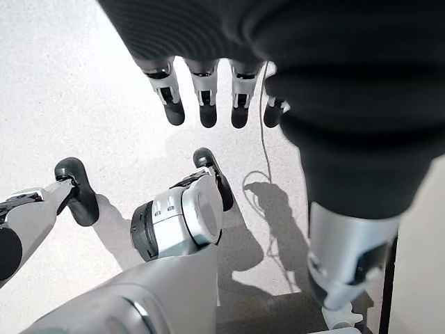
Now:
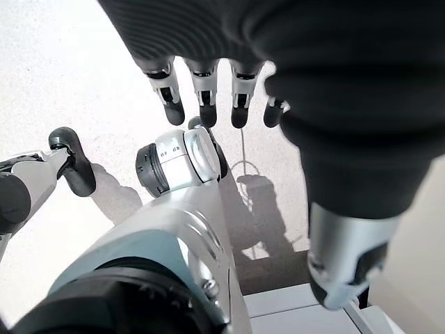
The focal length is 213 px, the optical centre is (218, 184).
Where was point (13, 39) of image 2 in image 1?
[27, 73]
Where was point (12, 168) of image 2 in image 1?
[7, 215]
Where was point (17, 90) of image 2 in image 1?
[28, 121]
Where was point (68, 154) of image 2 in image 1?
[72, 186]
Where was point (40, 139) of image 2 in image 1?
[47, 168]
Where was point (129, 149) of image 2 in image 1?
[134, 179]
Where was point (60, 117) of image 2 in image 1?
[67, 147]
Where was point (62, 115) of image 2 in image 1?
[69, 146]
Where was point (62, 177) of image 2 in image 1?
[66, 207]
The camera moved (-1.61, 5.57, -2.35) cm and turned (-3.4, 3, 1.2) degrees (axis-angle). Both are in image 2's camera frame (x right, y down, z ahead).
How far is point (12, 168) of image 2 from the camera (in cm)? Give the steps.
Same point in image 1: (7, 215)
Lens distortion: too large to triangulate
Estimated depth ≈ 31.9 cm
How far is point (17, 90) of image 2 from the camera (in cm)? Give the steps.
Same point in image 1: (28, 121)
Lens distortion: small
Corrected for the turn = (28, 121) rotated by (3.4, -3, -1.2) degrees = (1, 108)
Disparity in y = 108 - 90 = 18 px
Pixels from centre = 108 - 184 = -76 px
Depth = (focal length * move down - pixels from centre * move ahead) / disparity = (213 * 5.57 - (-76) * (-2.35)) / 18 = (1186.41 - 178.6) / 18 = 1007.81 / 18 = 56.0 cm
